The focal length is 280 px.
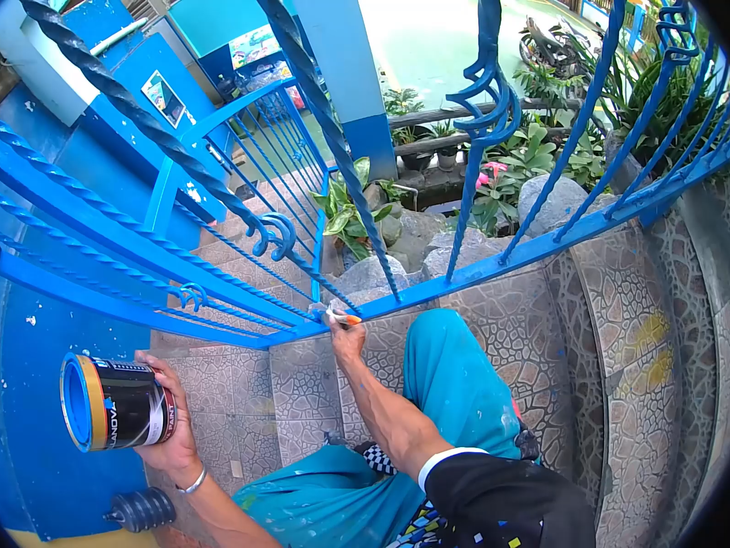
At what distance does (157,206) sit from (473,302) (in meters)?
0.715

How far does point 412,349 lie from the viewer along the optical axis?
1.741 ft

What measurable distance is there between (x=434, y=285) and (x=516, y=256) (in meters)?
0.188

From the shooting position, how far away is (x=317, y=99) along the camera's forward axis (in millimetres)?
3351

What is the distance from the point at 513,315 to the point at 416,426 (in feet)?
1.291

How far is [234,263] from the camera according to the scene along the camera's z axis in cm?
182.2

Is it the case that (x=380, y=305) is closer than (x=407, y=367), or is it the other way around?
(x=407, y=367)

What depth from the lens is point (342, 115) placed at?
5.677 feet

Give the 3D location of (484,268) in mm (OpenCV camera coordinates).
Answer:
(247, -9, 540)

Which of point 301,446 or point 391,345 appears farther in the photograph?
point 301,446

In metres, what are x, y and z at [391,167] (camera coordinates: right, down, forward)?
(0.224, -0.880, 2.216)

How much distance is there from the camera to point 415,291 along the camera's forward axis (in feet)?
2.047

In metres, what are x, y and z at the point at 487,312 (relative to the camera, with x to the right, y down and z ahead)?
(0.300, 0.094, 0.634)

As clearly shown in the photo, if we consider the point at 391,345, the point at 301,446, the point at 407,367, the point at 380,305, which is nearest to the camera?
the point at 407,367

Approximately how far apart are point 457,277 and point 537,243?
0.185m

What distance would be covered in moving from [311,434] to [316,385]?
0.195m

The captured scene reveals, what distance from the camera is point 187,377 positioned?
1266 millimetres

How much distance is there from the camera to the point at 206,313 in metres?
1.518

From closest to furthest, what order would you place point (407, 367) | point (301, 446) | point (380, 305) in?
point (407, 367)
point (380, 305)
point (301, 446)

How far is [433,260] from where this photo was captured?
27.77 inches

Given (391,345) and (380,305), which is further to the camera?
(391,345)

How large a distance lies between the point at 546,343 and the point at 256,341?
36.98 inches

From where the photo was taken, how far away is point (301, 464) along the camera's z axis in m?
0.484
